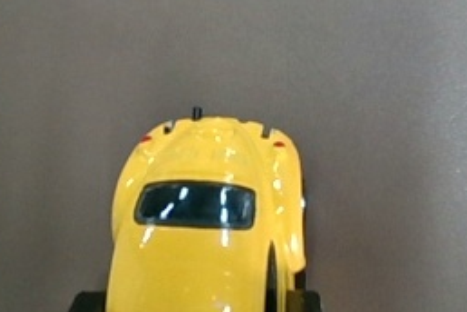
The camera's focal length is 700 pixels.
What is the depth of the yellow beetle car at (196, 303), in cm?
14.2
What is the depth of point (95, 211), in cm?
18.6
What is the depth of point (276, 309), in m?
0.14
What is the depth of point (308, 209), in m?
0.18
